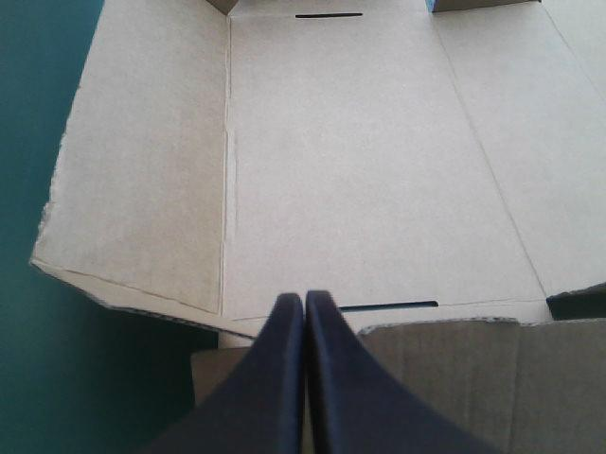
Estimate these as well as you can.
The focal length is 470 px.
teleop check: sideways distance from claw to the box near x=388, y=155?
A: 0.062 m to the right B: 0.062 m to the left
Answer:
A: 0.062 m to the right
tcp to the box near x=388, y=155 along the approach axis, how far
A: 0.101 m B: 0.216 m C: 0.460 m
Answer:
B: 0.216 m
